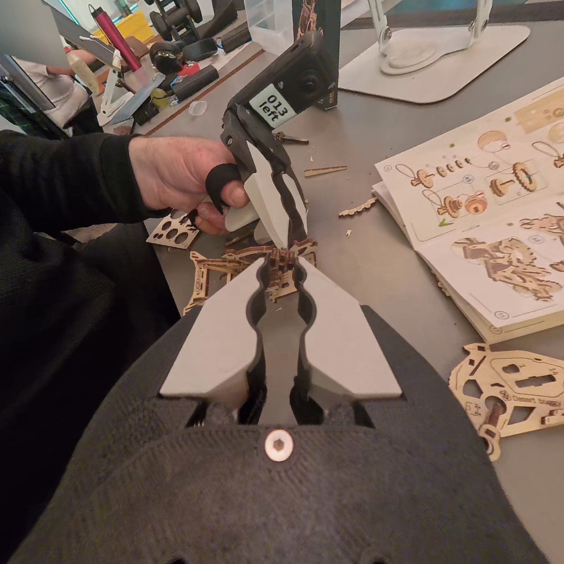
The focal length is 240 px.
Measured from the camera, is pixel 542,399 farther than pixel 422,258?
no

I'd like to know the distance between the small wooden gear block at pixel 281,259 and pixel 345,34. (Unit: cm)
about 62.4 cm

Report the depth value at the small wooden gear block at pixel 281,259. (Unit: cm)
about 17.3 cm

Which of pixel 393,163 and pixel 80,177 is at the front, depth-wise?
pixel 393,163

